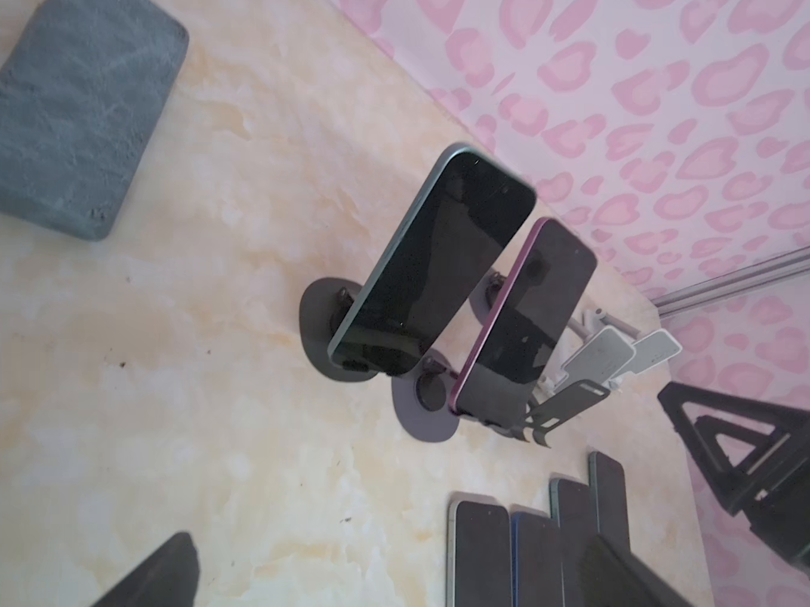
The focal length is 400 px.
How far up or down in the gripper frame must the TCP shift to be aligned with the phone at pixel (472, 205)? About 47 millimeters up.
What lateral and vertical jog brings the TCP onto the line toward the grey block? Move 170 millimeters left and 82 millimeters up.
tool tip to the black stand at pixel (329, 296), distance please Estimated at 247 millimeters.
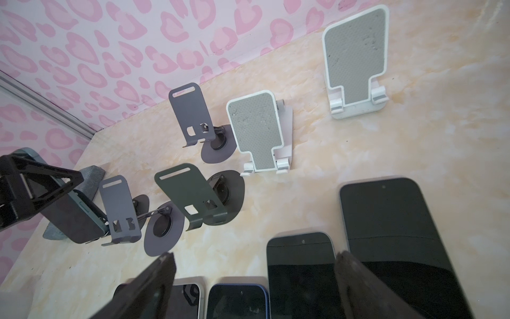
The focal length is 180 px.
tool tip to the black phone at pixel (394, 240), distance please Estimated at 144 millimeters.
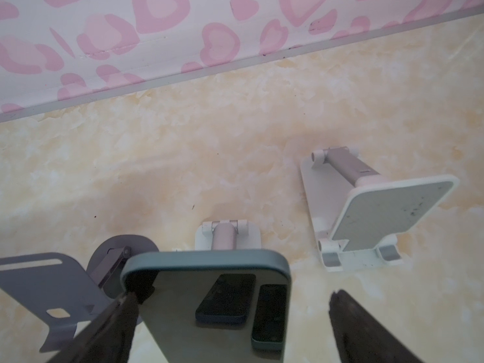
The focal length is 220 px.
tool tip to the white phone stand at pixel (362, 207), distance please Estimated at 104 millimeters.
